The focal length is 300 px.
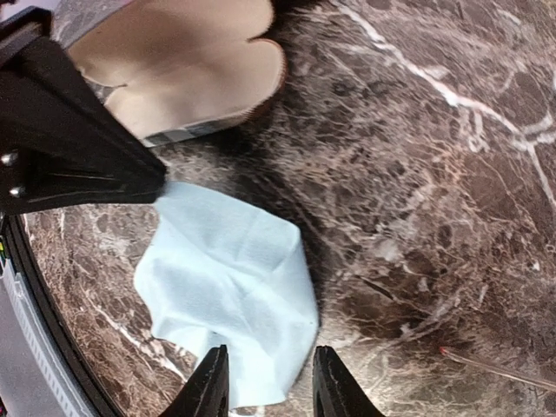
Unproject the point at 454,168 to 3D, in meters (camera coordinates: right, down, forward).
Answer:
(0.087, -0.019, 0.122)

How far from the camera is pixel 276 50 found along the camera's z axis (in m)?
0.148

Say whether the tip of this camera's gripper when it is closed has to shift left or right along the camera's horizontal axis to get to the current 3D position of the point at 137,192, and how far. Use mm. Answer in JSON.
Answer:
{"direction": "left", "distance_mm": 53}

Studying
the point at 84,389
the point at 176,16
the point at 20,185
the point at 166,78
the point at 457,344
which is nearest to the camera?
the point at 20,185

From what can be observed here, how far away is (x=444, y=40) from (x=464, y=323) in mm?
146

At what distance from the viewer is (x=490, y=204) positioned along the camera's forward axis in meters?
0.113

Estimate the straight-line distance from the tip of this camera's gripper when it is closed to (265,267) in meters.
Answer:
0.051

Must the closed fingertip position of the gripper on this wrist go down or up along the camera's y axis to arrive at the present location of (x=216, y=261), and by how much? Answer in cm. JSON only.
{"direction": "up", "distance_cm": 2.4}

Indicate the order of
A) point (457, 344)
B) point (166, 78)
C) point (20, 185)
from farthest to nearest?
point (166, 78) → point (457, 344) → point (20, 185)

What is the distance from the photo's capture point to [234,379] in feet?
0.498

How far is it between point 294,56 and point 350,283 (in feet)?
0.432

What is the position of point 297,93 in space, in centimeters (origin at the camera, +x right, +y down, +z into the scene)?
(1.6, -6.5, 15.8)

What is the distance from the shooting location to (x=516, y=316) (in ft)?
0.333

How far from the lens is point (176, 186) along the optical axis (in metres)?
0.121

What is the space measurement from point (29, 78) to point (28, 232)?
1.069 ft

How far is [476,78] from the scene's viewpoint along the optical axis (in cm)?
11.8

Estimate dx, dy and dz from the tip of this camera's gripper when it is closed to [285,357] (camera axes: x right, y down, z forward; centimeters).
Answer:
(0.8, 2.5, 4.7)

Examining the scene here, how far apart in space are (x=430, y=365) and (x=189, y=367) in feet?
0.474

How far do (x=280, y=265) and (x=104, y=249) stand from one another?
16.1 centimetres

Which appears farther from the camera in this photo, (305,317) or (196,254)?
(196,254)

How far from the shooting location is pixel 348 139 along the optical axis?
0.144 metres

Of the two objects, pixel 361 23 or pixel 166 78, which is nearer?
pixel 361 23

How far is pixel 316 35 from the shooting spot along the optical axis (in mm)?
156

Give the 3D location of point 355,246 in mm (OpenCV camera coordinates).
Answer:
(41, 18, 139)

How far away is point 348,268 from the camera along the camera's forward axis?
0.139m
